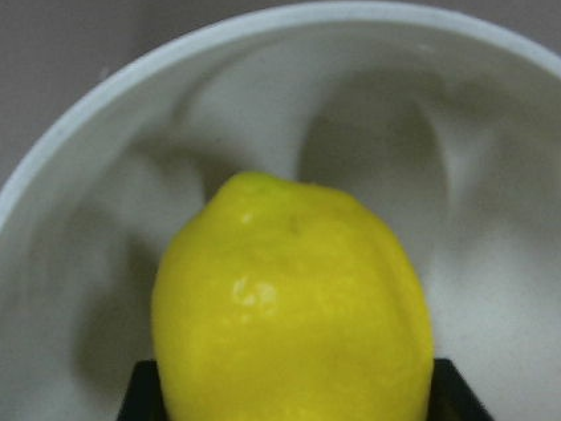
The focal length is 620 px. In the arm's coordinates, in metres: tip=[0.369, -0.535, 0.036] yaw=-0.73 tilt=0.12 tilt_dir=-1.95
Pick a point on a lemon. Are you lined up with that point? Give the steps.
Lemon: pixel (292, 332)
Going straight down, the gripper lands at: (278, 317)
Gap right in the picture ≈ -0.004 m
Gap up in the picture ≈ 0.033 m (measured parallel to the ground, though from here the point appears below the landing spot)
Picture right, in the arm's axes = (cos(yaw), sin(yaw)) = (cos(-0.73), sin(-0.73)) = (0.745, -0.667)
Picture up, in the arm's axes = (-sin(yaw), cos(yaw)) = (0.667, 0.745)
Move = gap right * picture right + gap up * picture up = -0.004 * (0.745, -0.667) + 0.033 * (0.667, 0.745) = (0.019, 0.027) m
Goal = tip + move = (0.369, -0.535) + (0.019, 0.027) = (0.388, -0.508) m
Distance to move = sqrt(0.019^2 + 0.027^2) = 0.033 m
Lined up (within 0.02 m)? 0.033 >= 0.02, so no
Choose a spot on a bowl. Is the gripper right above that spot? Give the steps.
Bowl: pixel (519, 187)
Going straight down, the gripper lands at: (278, 317)
Gap right in the picture ≈ 0.059 m
Gap up in the picture ≈ 0.051 m
Picture right, in the arm's axes = (cos(yaw), sin(yaw)) = (cos(-0.73), sin(-0.73)) = (0.745, -0.667)
Picture up, in the arm's axes = (-sin(yaw), cos(yaw)) = (0.667, 0.745)
Move = gap right * picture right + gap up * picture up = 0.059 * (0.745, -0.667) + 0.051 * (0.667, 0.745) = (0.078, -0.001) m
Goal = tip + move = (0.369, -0.535) + (0.078, -0.001) = (0.447, -0.536) m
Distance to move = sqrt(0.078^2 + (-0.001)^2) = 0.078 m
Lined up (within 0.02 m)? 0.078 >= 0.02, so no
